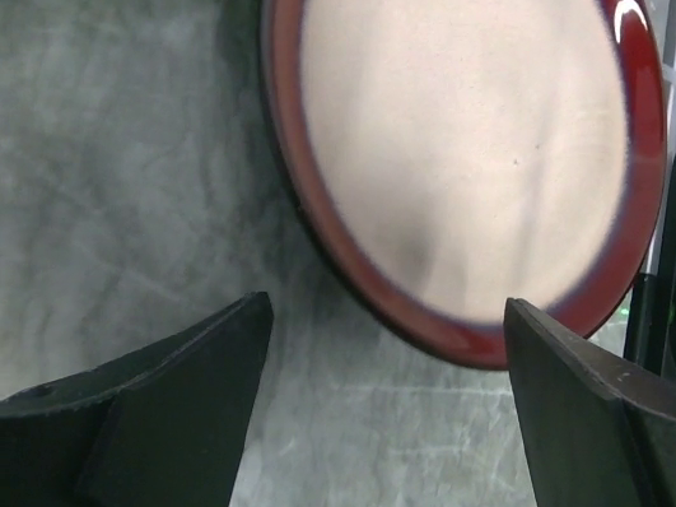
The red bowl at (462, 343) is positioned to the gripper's right.
